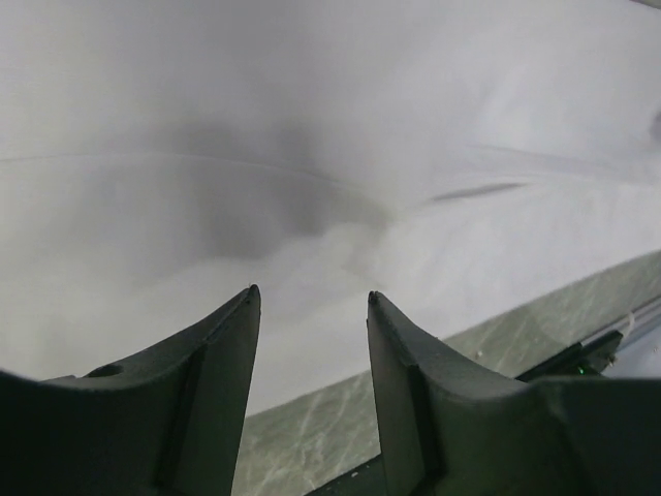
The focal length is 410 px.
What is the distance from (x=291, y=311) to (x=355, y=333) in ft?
0.181

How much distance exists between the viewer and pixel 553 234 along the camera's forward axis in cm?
31.8

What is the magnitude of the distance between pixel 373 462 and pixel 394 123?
0.296 m

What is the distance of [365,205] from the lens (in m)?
0.208

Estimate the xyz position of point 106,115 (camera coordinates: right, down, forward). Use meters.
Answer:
(-0.074, -0.045, 0.134)

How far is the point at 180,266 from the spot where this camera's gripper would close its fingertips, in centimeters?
6.4

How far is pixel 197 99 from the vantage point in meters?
0.145

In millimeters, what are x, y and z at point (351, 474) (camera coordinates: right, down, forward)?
(20, 193, 346)

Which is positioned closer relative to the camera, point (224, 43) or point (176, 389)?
point (176, 389)

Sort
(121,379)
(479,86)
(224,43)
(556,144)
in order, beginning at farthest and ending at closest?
1. (556,144)
2. (479,86)
3. (224,43)
4. (121,379)

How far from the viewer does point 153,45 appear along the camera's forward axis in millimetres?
131

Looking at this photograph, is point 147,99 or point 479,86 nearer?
point 147,99

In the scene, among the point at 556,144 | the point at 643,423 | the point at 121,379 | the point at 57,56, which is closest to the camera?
the point at 643,423

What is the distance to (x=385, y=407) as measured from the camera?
10.2 cm

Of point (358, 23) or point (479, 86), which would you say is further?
point (479, 86)

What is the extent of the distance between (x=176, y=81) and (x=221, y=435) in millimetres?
115

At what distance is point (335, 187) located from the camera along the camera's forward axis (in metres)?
0.194

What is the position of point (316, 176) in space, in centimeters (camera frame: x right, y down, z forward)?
(-0.6, -3.4, 18.5)

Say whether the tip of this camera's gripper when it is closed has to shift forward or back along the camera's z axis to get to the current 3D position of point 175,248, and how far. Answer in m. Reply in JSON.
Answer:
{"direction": "forward", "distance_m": 0.019}

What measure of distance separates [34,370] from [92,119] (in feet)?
0.349

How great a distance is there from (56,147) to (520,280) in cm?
32.0

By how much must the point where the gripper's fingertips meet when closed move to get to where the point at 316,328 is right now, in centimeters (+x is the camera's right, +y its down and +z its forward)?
(-0.1, 2.7, 8.6)

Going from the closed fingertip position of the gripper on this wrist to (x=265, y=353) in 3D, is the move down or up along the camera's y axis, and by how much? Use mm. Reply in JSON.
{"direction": "down", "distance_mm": 40}

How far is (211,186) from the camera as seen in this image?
163 mm

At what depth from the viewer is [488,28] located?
193 mm

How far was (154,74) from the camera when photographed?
135 millimetres

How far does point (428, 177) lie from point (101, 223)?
15.9 cm
